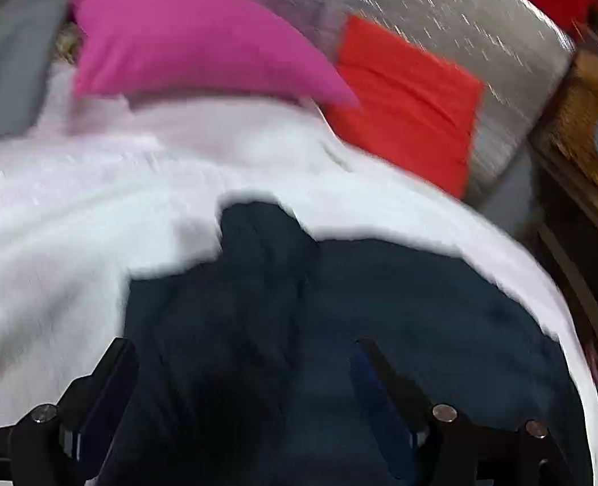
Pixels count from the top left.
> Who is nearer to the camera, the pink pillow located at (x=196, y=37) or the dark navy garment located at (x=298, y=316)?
dark navy garment
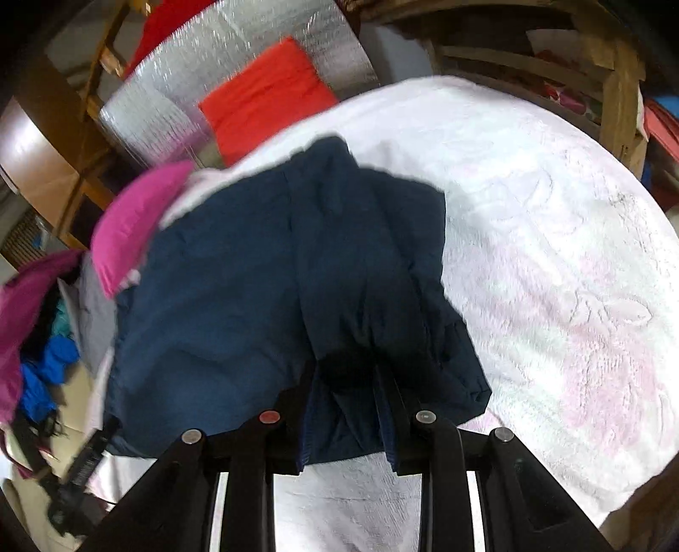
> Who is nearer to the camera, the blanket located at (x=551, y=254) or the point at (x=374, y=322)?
point at (x=374, y=322)
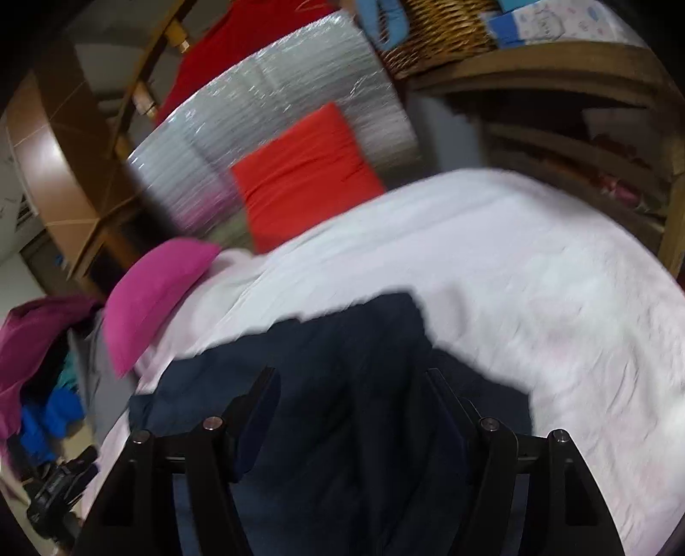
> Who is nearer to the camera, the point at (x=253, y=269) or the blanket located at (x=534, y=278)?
blanket located at (x=534, y=278)
